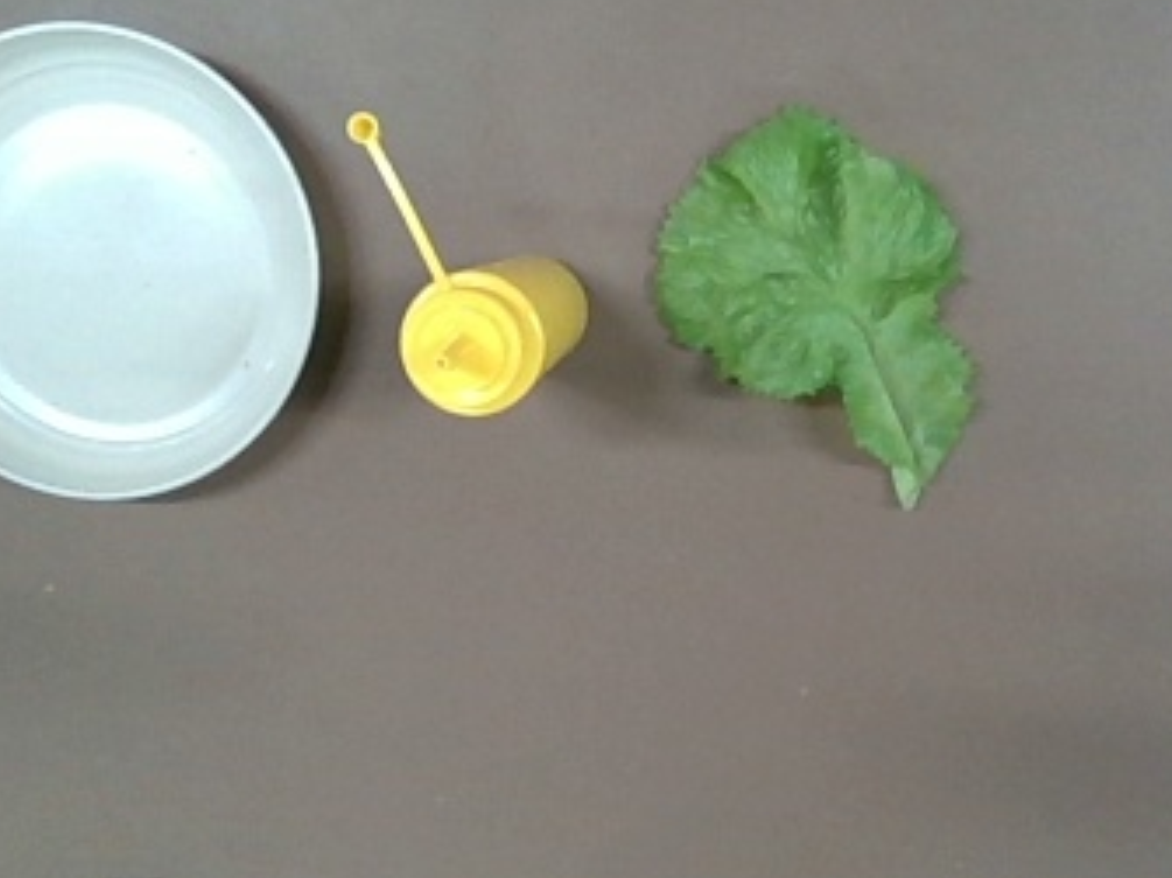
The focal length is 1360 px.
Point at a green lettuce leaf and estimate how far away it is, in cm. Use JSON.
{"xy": [809, 253], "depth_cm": 56.0}
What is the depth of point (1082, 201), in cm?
56.1
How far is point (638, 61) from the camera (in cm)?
56.2
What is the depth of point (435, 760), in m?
0.617
